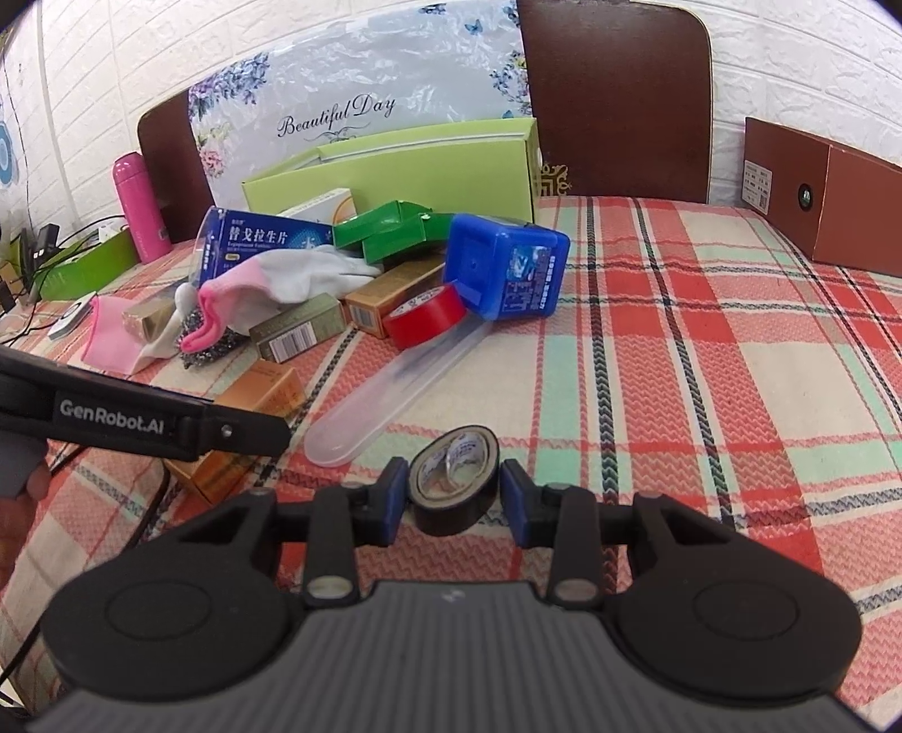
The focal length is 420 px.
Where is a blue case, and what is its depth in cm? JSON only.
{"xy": [505, 265], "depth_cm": 22.3}
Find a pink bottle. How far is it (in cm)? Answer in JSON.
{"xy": [129, 171], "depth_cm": 47.5}
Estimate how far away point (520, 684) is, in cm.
3.9
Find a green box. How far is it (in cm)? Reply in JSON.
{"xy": [480, 166], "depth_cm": 30.1}
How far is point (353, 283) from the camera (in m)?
0.289
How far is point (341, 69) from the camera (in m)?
0.400
